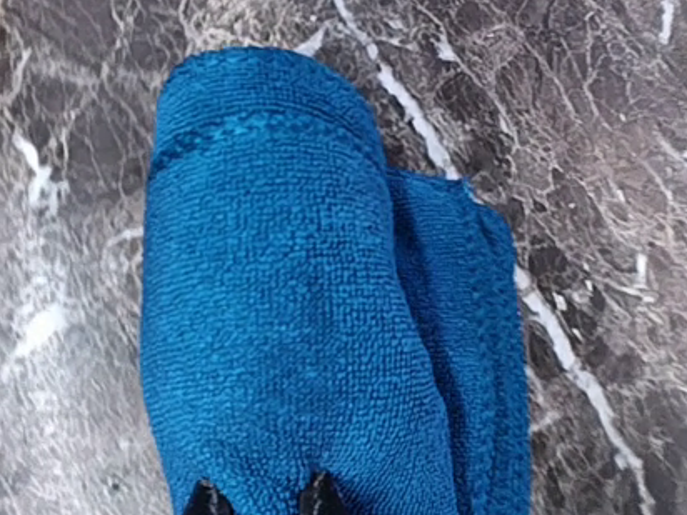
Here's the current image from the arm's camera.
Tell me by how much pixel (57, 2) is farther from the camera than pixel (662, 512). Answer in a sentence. The camera's distance to pixel (57, 2) is greater than its distance to pixel (662, 512) by 3.1 centimetres.
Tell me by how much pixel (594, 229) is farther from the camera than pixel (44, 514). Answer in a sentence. The camera's distance to pixel (594, 229) is greater than its distance to pixel (44, 514) by 4.6 centimetres.
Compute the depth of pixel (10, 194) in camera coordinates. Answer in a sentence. Pixel (10, 194) sits 14.6 centimetres from the camera.
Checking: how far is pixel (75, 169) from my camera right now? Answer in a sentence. The estimated depth of pixel (75, 169) from the camera is 15.1 centimetres.
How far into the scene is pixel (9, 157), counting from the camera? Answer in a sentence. The camera sees pixel (9, 157) at a depth of 14.9 centimetres.
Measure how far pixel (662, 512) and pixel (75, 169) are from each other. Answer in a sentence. A straight line from pixel (662, 512) to pixel (75, 169) would be 19.9 centimetres long.
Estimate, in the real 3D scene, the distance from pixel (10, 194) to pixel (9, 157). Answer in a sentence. The estimated distance from pixel (9, 157) to pixel (10, 194) is 1.3 centimetres.
